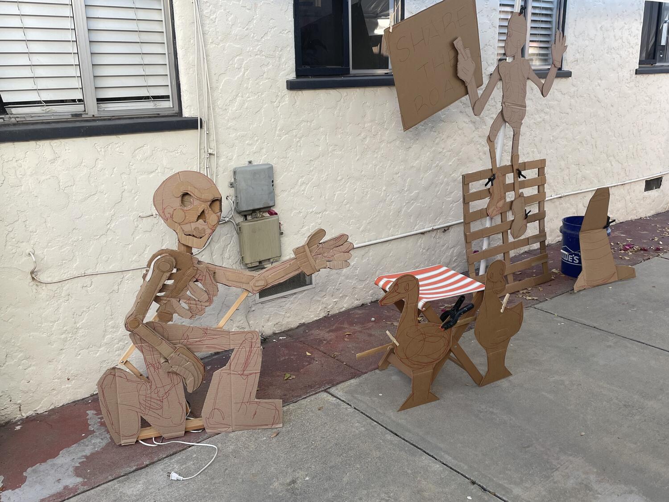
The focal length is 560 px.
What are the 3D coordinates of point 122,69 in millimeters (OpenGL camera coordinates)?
(-1364, 1164, -3617)

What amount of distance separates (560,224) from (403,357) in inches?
171

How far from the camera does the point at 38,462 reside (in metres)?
3.08

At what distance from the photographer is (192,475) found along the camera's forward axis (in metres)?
2.95

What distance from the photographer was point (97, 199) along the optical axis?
353cm

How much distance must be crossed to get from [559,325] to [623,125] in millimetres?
3792

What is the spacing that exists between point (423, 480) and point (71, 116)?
9.67 ft

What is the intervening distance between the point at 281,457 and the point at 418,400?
0.95 meters

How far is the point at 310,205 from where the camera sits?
4.56m

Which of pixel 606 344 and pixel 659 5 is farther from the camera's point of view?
pixel 659 5

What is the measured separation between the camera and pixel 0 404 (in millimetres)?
3395

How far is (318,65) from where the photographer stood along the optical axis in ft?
14.7

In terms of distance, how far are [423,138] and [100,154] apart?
9.30 ft

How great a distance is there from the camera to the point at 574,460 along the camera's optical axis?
302cm

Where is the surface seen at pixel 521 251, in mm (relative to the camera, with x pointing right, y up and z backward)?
(2134, 0, -6430)

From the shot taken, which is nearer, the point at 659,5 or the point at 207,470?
the point at 207,470

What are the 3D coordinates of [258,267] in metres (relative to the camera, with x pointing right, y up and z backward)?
(-0.59, -0.12, -4.35)

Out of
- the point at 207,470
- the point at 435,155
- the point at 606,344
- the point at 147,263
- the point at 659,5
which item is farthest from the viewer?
the point at 659,5

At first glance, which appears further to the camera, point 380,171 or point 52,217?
point 380,171

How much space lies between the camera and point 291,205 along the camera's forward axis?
14.6 feet

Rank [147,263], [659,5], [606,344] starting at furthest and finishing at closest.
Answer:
[659,5]
[606,344]
[147,263]

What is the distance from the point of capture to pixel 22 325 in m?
3.40

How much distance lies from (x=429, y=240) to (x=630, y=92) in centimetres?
375
